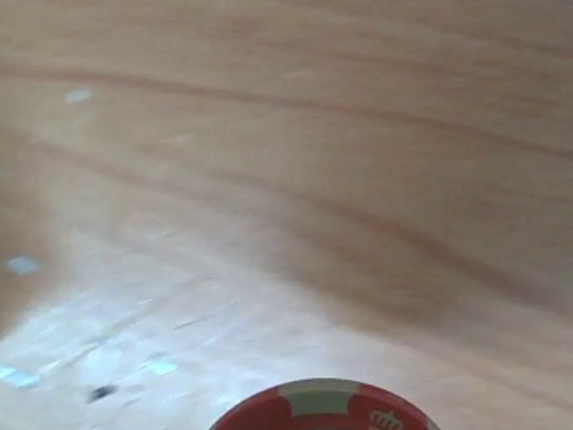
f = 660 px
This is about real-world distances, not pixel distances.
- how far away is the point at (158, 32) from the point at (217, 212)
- ~3.3cm.
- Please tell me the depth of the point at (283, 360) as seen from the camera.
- ~13.1cm.
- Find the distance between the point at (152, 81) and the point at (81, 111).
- ~1.5cm.
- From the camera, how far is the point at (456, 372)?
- ~12.6cm.
